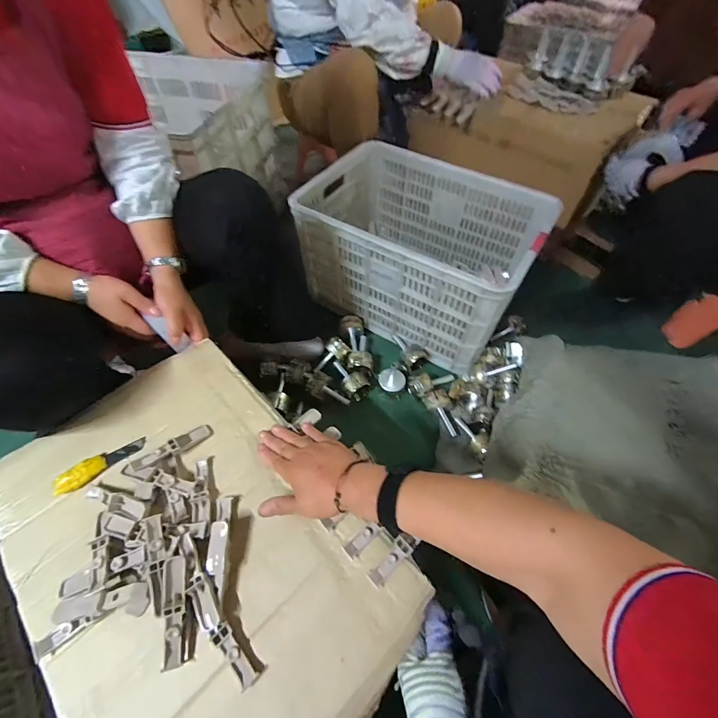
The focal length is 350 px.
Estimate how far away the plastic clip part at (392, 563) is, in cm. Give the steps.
Edges: (412, 537), (373, 584)
Actual size parallel to the image plane ≈ 7.1 cm
Size in pixels = √((412 − 373)² + (584 − 537)²) = 61 px
Depth = focal length × actual size / size in pixels = 350 × 7.1 / 61 = 40.7 cm
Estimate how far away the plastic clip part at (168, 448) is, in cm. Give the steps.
Edges: (124, 470), (213, 429)
Actual size parallel to the image plane ≈ 13.1 cm
Size in pixels = √((213 − 124)² + (470 − 429)²) = 98 px
Depth = focal length × actual size / size in pixels = 350 × 13.1 / 98 = 46.8 cm
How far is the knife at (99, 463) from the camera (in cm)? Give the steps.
Edges: (53, 493), (144, 437)
Actual size parallel to the image plane ≈ 14.4 cm
Size in pixels = √((144 − 53)² + (493 − 437)²) = 107 px
Depth = focal length × actual size / size in pixels = 350 × 14.4 / 107 = 47.1 cm
